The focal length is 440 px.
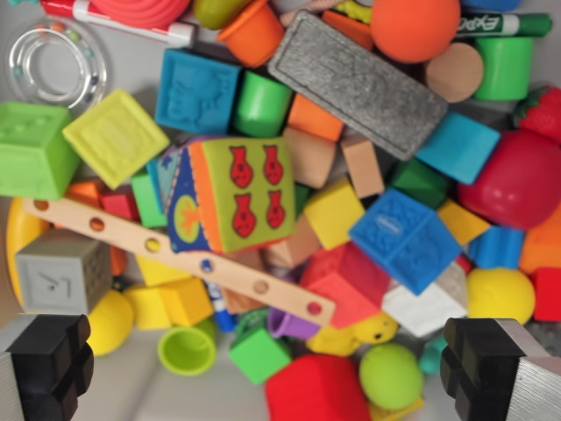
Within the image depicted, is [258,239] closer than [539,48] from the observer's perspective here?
Yes

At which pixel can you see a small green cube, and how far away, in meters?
[259,353], 0.435 meters

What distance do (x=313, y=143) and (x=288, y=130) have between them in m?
0.023

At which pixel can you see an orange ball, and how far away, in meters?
[415, 28], 0.296 meters

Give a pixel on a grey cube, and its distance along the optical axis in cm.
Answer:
(63, 272), 35.4 cm

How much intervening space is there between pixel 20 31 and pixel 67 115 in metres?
0.076

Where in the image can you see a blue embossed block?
(405, 237)

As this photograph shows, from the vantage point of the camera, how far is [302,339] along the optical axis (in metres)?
0.460

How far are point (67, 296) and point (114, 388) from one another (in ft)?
0.387

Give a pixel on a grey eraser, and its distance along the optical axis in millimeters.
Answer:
(358, 82), 322 millimeters

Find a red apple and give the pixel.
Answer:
(519, 180)

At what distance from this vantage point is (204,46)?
0.370 m

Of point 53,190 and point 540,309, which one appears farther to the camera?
point 540,309

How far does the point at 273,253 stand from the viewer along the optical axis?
1.358ft

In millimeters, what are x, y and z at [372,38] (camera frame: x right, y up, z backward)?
(63, 126, -324)

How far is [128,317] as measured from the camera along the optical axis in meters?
0.418

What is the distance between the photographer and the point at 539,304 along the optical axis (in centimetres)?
39.9

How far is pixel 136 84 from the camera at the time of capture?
1.255 feet

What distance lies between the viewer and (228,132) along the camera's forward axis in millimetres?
367

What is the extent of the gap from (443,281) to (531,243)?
85 millimetres

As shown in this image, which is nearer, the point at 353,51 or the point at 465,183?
the point at 353,51

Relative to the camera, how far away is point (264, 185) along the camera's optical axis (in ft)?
1.045

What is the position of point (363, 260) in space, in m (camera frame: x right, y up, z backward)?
(0.068, -0.043, -0.391)
